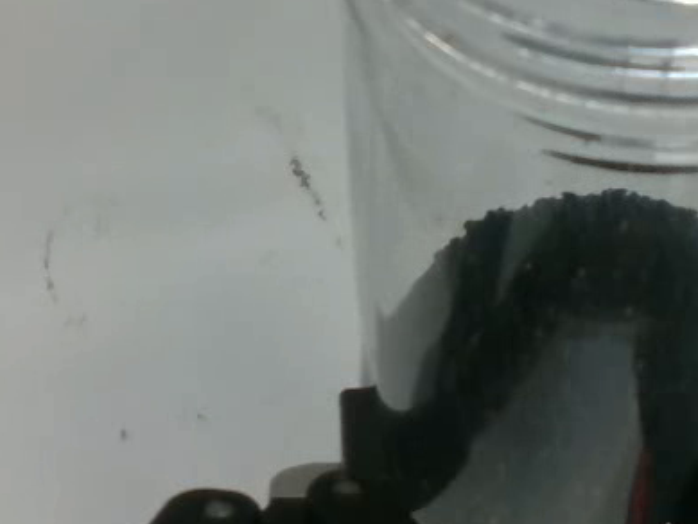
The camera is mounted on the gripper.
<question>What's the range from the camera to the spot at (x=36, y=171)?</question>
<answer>about 0.508 m</answer>
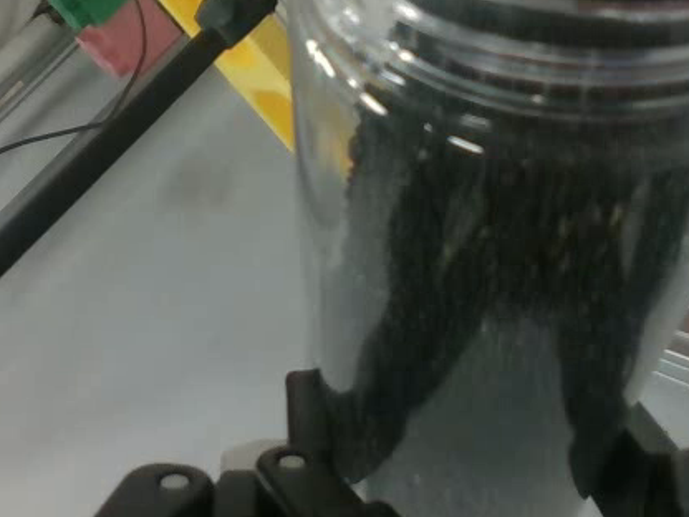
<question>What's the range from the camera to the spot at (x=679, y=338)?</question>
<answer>about 0.798 m</answer>
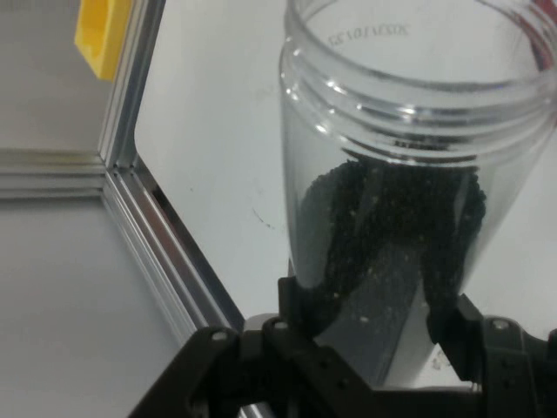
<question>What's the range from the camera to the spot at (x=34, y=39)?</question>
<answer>about 1.319 m</answer>
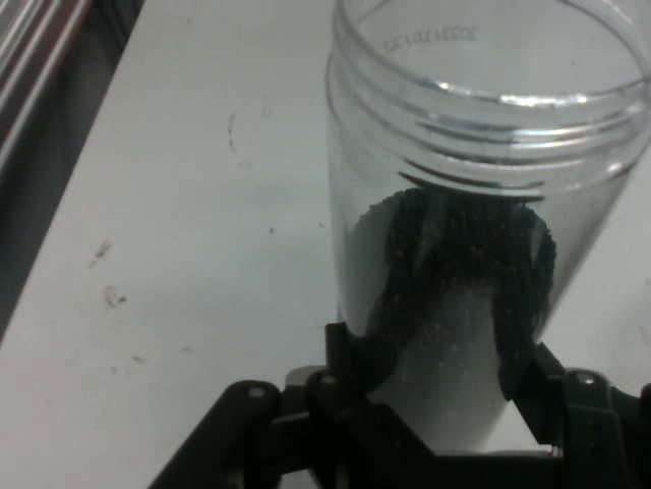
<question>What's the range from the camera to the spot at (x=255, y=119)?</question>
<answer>about 0.435 m</answer>
